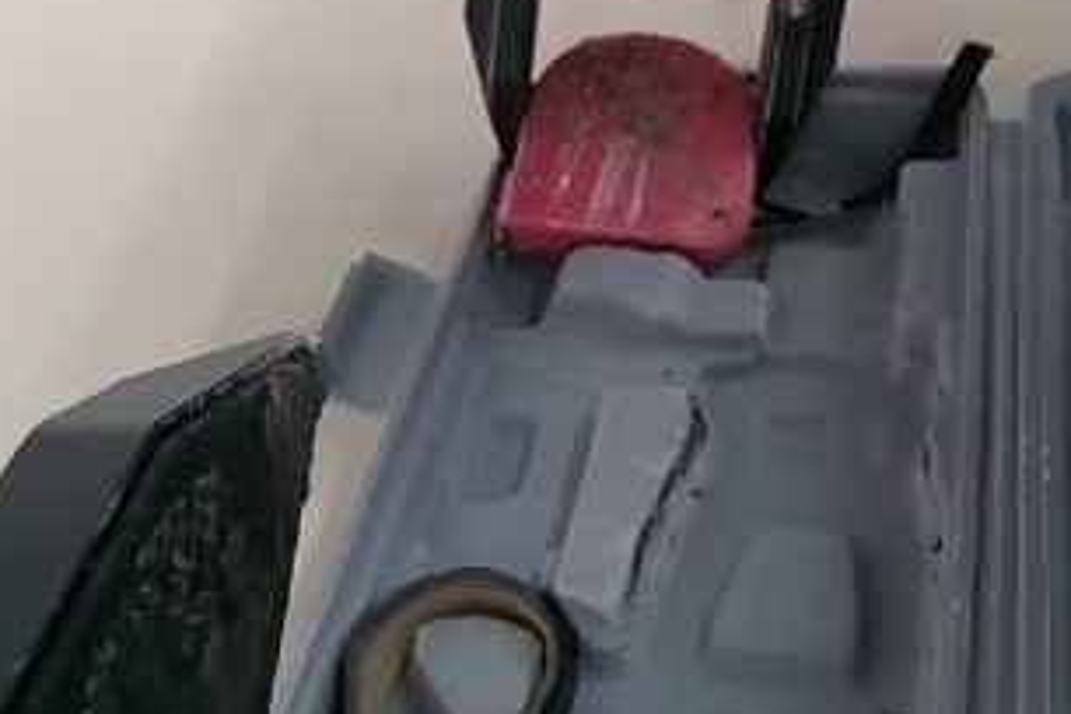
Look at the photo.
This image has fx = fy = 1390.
The width across the grey block at column 645, row 456 works out to 0.021 m.
From the lens, the grey block at column 645, row 456 is about 0.282 m away.
A straight line from the grey block at column 645, row 456 to the black tape roll at column 372, row 663 would be 0.066 m long.
